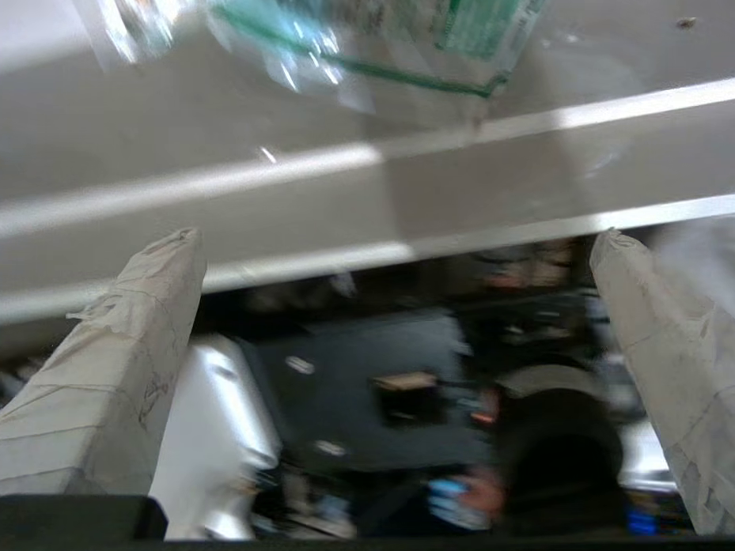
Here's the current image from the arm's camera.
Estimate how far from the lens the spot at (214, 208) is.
about 29.0 cm
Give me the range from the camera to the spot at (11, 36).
about 37.1 cm
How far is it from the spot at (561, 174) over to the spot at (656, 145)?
about 4.7 cm
